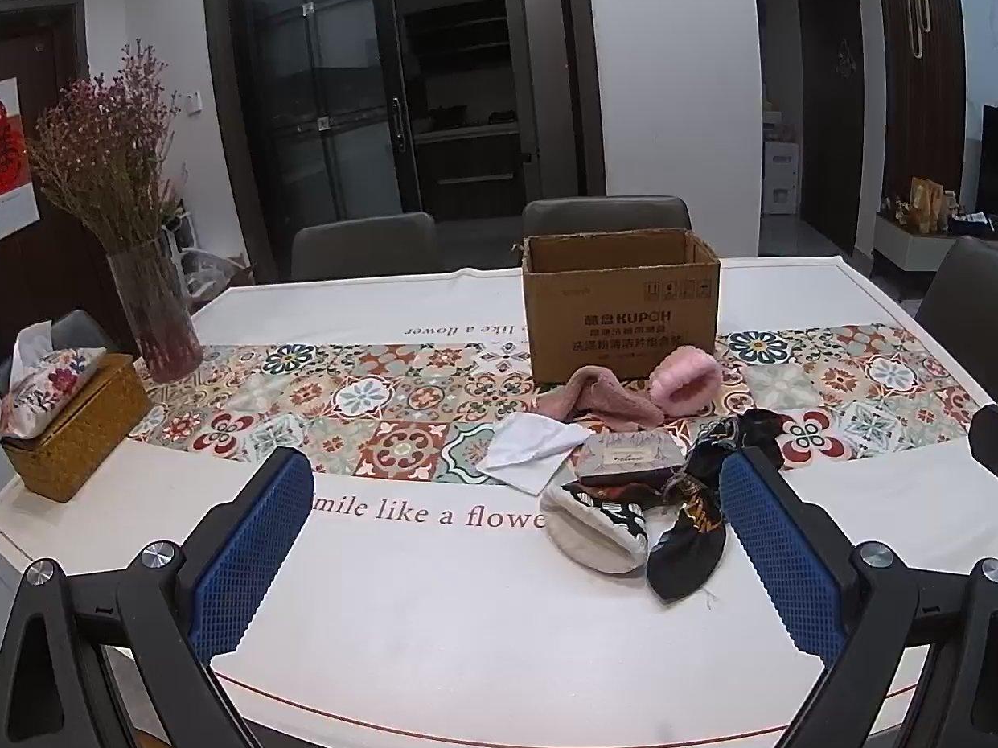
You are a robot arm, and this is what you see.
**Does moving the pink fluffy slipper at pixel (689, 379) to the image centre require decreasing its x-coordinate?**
yes

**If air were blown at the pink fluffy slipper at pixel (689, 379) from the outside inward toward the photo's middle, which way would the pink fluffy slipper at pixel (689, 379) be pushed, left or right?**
left

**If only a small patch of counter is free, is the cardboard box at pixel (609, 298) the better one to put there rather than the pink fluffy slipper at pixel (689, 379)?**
no

